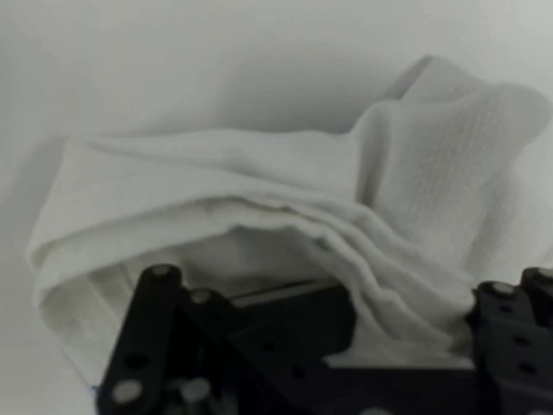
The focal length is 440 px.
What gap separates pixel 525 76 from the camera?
150mm

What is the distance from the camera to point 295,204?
0.139 metres

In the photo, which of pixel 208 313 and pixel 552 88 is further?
pixel 552 88

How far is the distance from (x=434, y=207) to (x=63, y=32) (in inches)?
4.85

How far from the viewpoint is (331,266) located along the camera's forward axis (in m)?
0.141

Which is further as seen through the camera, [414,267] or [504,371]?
[414,267]

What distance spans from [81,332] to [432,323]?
0.365 ft

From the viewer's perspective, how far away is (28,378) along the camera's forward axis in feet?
0.541

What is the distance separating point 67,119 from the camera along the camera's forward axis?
130 mm

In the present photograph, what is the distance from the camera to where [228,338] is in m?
0.093

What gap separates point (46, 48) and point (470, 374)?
0.437ft

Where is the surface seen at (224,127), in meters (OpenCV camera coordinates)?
(-0.016, -0.025, 0.138)

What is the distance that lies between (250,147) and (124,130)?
0.039m

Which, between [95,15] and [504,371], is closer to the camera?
[504,371]

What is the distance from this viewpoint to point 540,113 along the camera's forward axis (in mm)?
147

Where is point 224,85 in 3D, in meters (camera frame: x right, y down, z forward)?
(-0.016, -0.037, 0.133)

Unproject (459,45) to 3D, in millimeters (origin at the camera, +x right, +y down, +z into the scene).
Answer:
(57, -50, 142)

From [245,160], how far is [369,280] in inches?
2.08

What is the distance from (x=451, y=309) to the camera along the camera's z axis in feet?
0.419

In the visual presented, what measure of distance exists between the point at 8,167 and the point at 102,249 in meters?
0.036

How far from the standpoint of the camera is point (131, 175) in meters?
0.137
